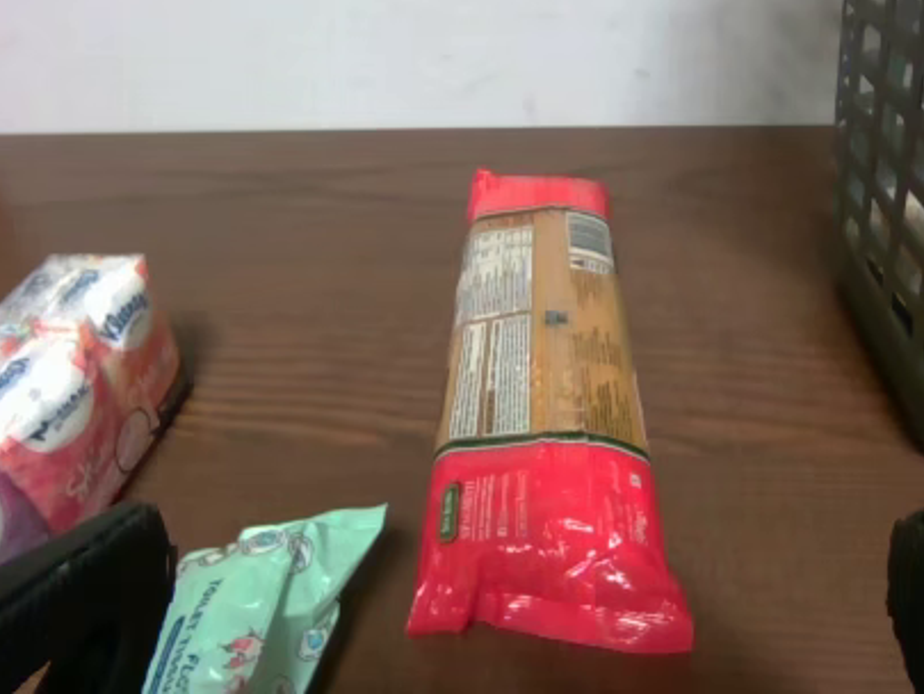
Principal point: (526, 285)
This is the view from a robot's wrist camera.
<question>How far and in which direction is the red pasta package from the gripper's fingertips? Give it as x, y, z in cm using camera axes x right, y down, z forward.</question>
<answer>(0.7, 6.0, 14.9)</answer>
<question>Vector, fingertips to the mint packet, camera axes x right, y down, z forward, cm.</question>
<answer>(-7.8, 6.1, 11.5)</answer>
